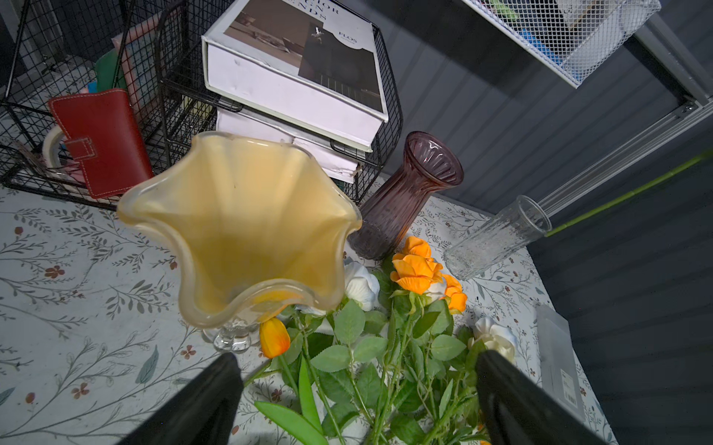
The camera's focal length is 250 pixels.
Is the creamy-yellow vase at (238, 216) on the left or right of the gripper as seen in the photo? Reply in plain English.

I'd say left.

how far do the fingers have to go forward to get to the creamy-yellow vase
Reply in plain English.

Looks like 14.8 cm.

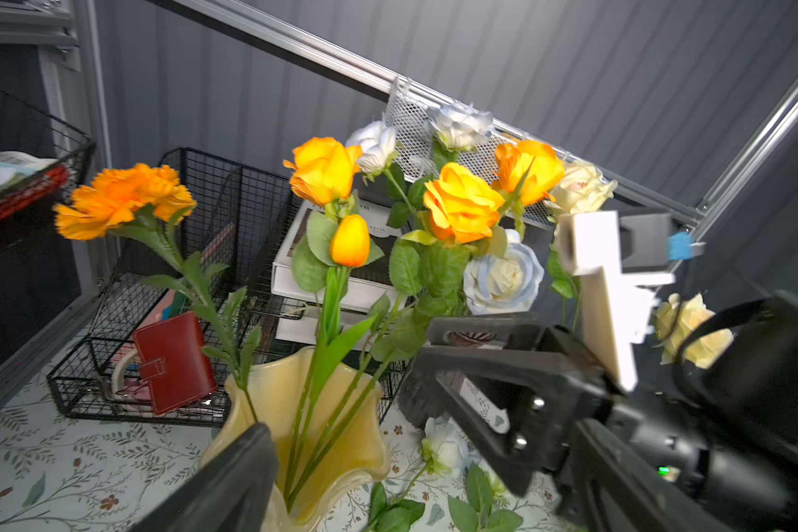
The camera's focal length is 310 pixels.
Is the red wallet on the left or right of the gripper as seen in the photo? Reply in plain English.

I'd say left.

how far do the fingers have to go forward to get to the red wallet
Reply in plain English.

Looks like 23.4 cm.

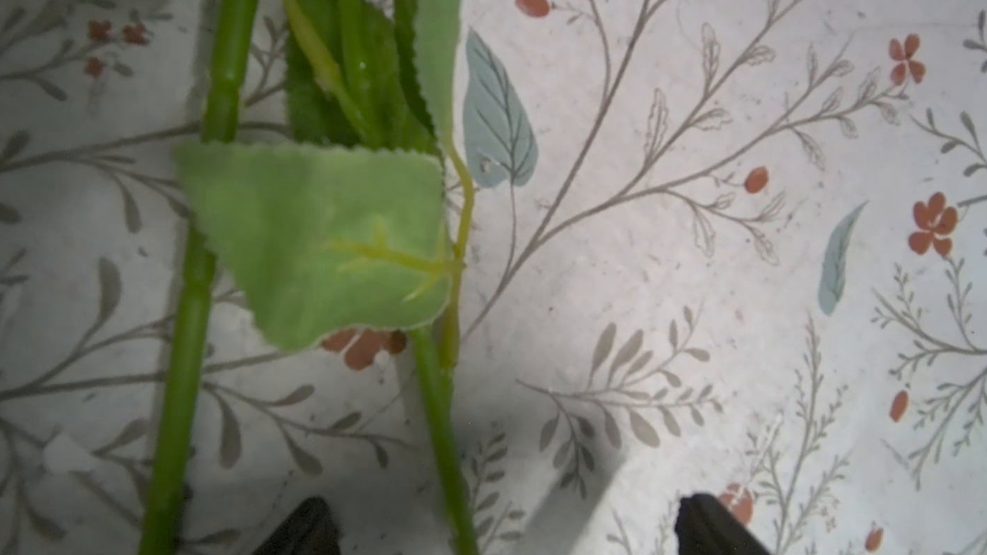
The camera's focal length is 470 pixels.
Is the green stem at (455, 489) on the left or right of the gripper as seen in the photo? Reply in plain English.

I'd say left.

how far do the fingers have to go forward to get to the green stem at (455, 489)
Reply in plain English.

Looks like 0.8 cm.

